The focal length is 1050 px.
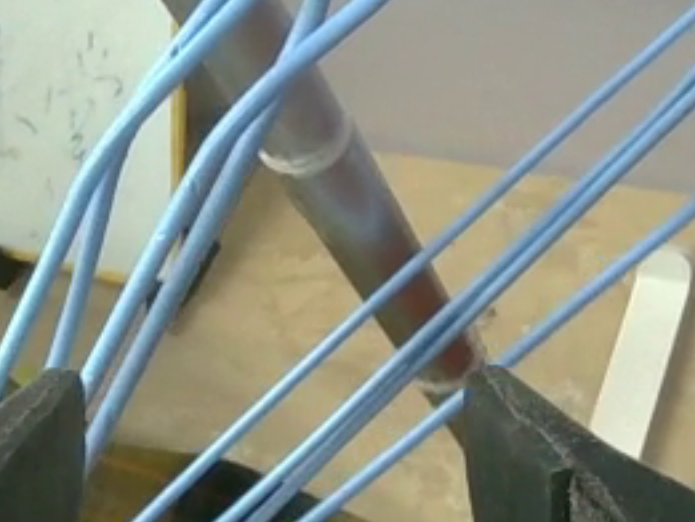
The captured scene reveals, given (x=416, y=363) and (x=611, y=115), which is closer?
(x=416, y=363)

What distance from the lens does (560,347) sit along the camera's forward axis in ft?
1.972

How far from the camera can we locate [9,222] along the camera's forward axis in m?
0.736

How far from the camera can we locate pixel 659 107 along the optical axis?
1.908 feet

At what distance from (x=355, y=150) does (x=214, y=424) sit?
16.84 inches

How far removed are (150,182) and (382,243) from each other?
1.406 feet

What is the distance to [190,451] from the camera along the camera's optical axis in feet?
2.077

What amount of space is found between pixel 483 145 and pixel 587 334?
14.5 cm

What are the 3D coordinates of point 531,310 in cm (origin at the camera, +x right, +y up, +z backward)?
(10.7, -2.9, -62.0)

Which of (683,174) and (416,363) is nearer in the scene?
(416,363)

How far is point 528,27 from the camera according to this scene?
1.879ft

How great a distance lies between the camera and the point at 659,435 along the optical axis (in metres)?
0.556

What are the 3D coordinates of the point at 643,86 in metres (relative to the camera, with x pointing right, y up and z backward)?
(0.158, 0.094, -0.574)

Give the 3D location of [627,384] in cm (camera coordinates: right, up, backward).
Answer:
(14.6, -6.5, -55.8)

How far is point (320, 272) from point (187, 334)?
9.7 centimetres

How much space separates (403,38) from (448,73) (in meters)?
0.035

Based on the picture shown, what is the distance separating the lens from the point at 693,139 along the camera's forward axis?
59.4 centimetres

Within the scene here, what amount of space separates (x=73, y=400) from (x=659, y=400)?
0.479 m

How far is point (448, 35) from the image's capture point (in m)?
0.600

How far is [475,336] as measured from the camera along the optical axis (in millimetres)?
320
